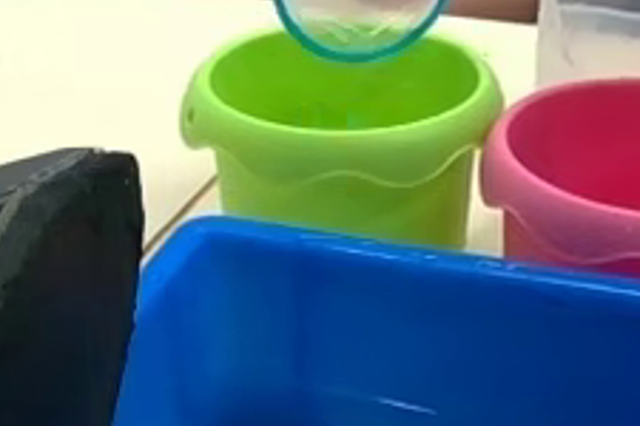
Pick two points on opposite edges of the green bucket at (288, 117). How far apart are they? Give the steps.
Physical size ~ 10.0 cm
Edge pixels: (186, 101), (475, 149)
Size in pixels = sqrt((475 - 186)**2 + (149 - 101)**2) = 293 px
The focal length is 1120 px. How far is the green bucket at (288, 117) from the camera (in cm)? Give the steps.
Depth = focal length * physical size / size in pixels = 1120 * 10.0 / 293 = 38.2 cm
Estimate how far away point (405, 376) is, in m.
0.331
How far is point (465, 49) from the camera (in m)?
0.410
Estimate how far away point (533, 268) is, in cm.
31.4
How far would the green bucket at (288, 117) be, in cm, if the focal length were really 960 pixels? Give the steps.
Depth = focal length * physical size / size in pixels = 960 * 10.0 / 293 = 32.8 cm
